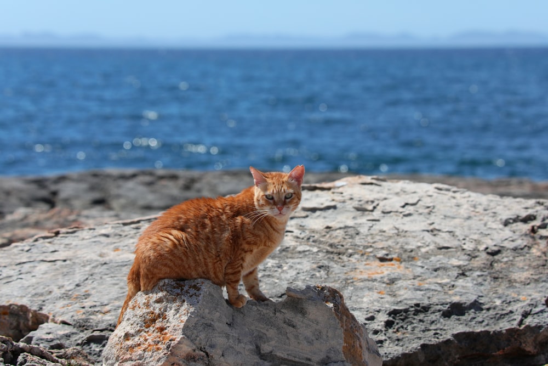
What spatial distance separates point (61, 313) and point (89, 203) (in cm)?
872

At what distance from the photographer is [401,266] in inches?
244

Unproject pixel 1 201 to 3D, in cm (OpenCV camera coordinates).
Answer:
(-608, 42, 1363)

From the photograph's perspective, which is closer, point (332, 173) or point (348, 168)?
point (332, 173)

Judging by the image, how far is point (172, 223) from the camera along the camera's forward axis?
4715 millimetres

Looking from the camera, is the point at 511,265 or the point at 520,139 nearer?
the point at 511,265

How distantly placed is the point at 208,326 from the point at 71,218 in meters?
8.00

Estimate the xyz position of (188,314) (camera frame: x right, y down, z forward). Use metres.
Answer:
(-0.60, 0.93, 4.29)

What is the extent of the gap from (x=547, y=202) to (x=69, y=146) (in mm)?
22502

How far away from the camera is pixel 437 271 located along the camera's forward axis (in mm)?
6129

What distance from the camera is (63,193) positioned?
14406 millimetres

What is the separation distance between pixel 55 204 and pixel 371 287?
10.0 metres

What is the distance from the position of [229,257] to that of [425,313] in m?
2.02

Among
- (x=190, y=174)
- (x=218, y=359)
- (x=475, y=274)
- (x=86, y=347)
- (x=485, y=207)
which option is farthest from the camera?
(x=190, y=174)

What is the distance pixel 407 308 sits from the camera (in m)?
5.59

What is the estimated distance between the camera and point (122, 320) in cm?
446

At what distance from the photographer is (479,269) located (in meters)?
6.18

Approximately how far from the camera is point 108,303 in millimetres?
5527

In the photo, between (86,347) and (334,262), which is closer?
(86,347)

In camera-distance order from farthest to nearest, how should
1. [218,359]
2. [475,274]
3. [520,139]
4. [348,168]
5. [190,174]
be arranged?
[520,139] > [348,168] > [190,174] > [475,274] > [218,359]

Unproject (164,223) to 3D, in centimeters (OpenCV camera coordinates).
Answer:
(-85, 31, 472)

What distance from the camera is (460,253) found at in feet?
21.0

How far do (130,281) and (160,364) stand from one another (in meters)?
0.82
